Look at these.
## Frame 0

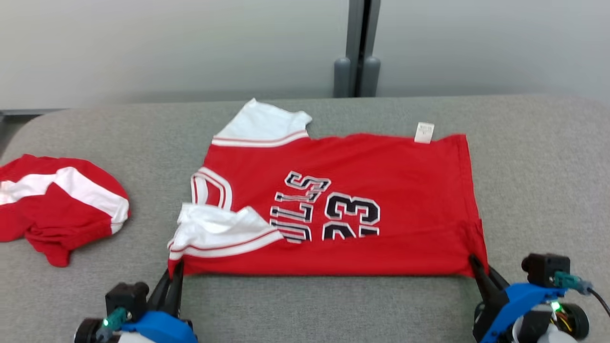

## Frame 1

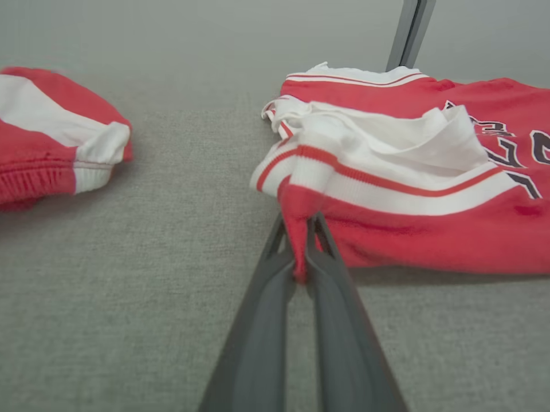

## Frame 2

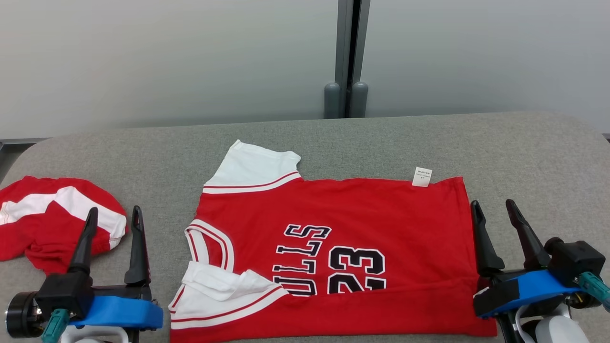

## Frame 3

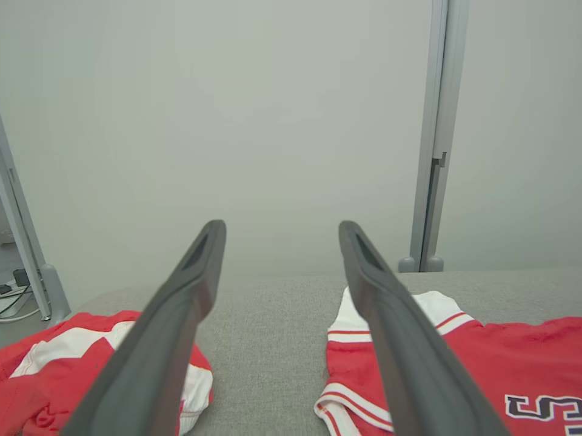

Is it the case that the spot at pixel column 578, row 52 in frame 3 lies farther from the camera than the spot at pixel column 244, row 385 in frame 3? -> Yes.
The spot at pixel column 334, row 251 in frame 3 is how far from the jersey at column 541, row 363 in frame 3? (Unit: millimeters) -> Roughly 491 mm.
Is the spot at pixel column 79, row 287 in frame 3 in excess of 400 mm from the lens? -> Yes.
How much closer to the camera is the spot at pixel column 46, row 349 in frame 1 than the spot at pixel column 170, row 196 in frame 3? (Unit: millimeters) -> 577 mm.
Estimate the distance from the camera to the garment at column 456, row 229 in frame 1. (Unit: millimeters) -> Roughly 138 mm.
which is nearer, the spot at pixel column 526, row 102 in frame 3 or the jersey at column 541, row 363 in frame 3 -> The jersey at column 541, row 363 in frame 3.
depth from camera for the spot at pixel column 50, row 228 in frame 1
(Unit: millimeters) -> Roughly 168 mm.
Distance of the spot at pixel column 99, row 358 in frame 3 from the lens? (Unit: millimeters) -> Roughly 262 mm.
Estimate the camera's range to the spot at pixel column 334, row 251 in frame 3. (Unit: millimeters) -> Roughly 738 mm.
